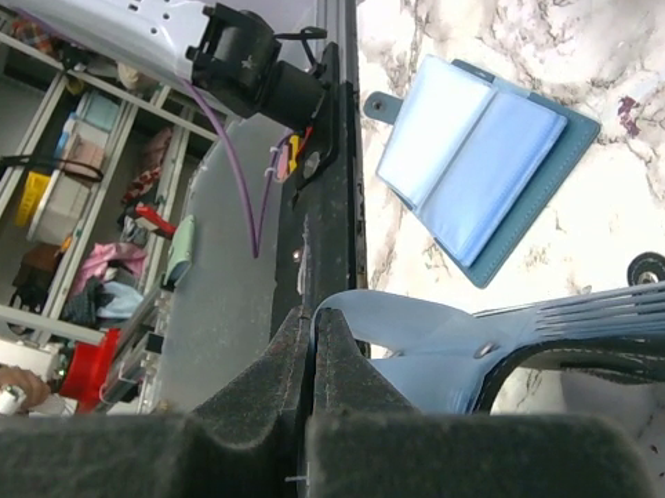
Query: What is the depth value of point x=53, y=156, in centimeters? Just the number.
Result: 235.9
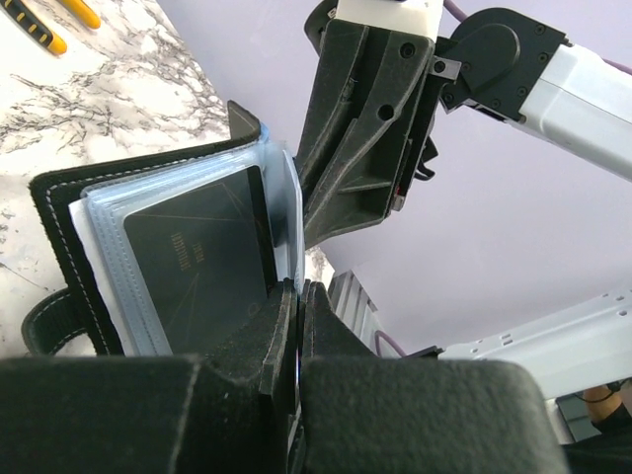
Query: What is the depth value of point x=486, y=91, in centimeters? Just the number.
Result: 25.8
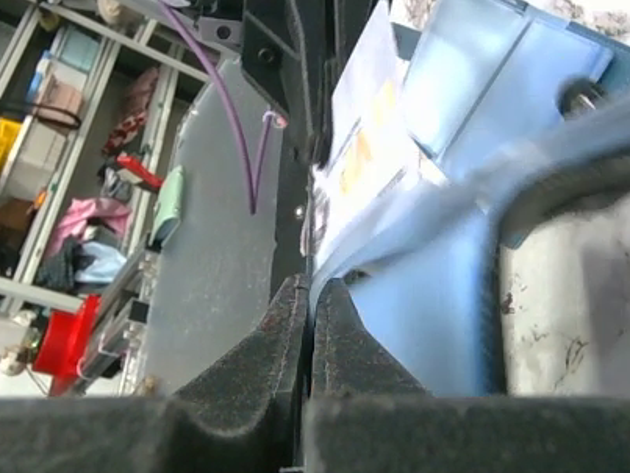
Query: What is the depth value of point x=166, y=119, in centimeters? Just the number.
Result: 276.9
